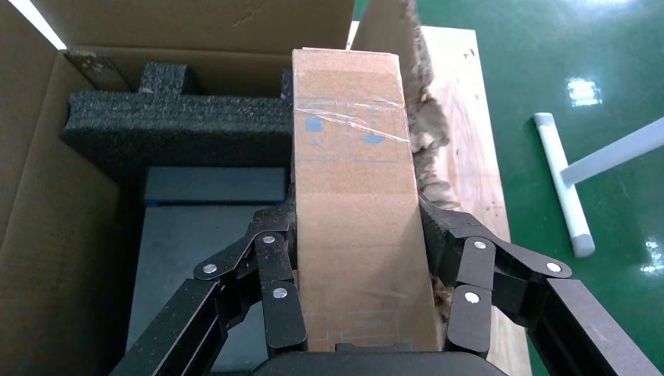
Give the 3D distance separating the point located at (180, 126) and the box located at (354, 204). Tell me briefly.
Around 238 millimetres, point to point.

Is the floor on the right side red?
No, the floor there is green.

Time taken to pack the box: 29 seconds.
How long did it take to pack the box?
29 seconds

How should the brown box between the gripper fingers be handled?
Grip it evenly on both sides, firmly enough to hold it but without crushing the cardboard.

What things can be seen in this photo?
Cardboard boxes, dark foam, gripper fingers, a wooden surface, a white metal leg and a green floor.

